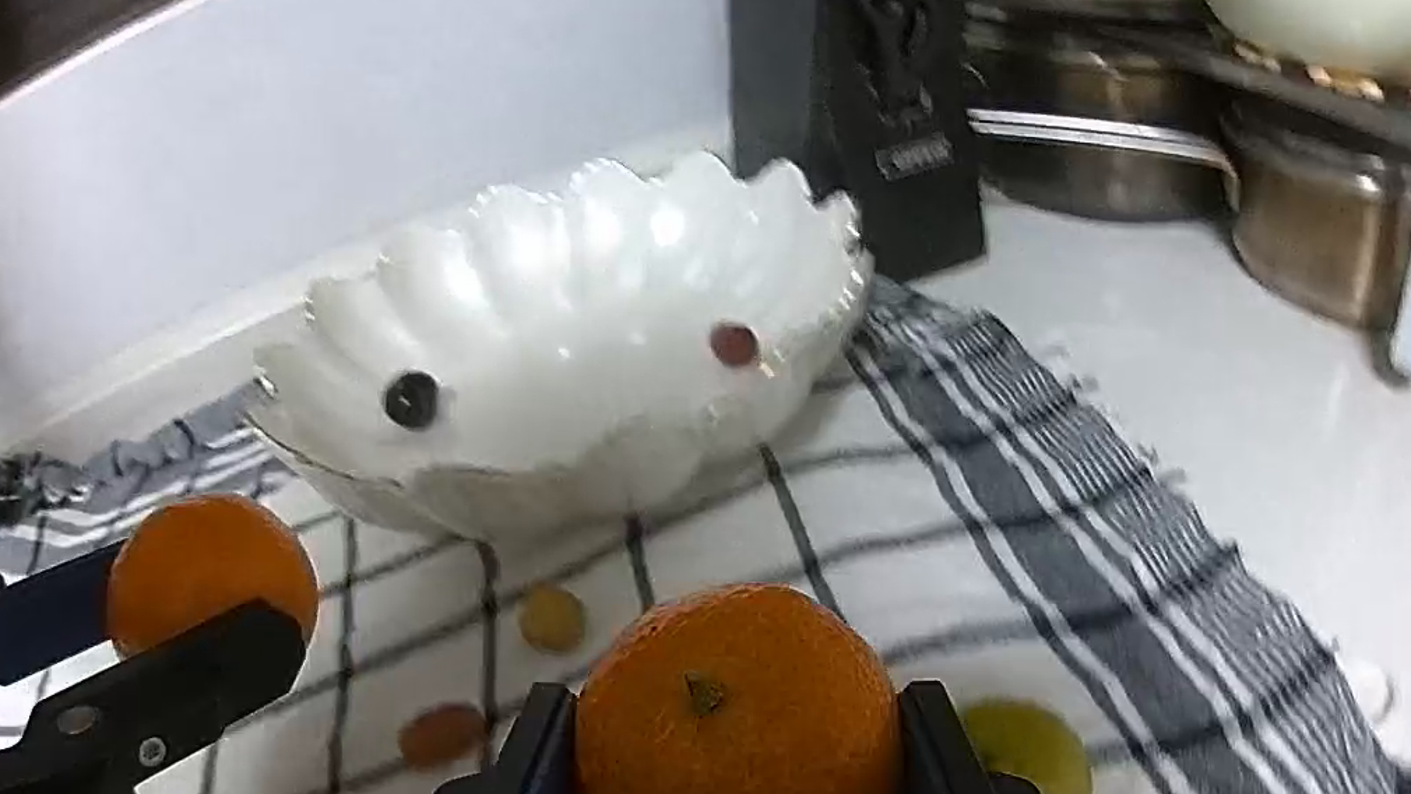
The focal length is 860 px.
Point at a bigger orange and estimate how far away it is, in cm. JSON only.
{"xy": [734, 722], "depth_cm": 10.0}
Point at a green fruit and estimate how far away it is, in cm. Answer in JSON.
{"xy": [1013, 734], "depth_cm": 18.8}
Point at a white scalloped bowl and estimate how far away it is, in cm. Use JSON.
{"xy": [563, 319], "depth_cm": 46.2}
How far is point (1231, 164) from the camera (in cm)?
38.6
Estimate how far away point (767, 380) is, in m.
0.286
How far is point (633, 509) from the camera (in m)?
0.311
